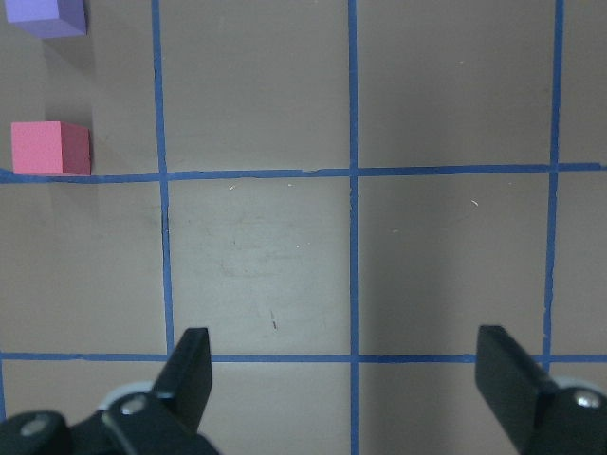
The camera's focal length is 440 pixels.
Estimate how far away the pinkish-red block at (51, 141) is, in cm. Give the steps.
True size ≈ 6.0 cm
Endpoints: (51, 121), (51, 174)
Apparent size = 174 − 121 = 53 px
Distance = focal length × true size / apparent size = 440 × 6.0 / 53 = 49.8 cm
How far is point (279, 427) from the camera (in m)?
0.585
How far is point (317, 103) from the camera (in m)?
0.542
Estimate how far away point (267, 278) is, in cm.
56.6
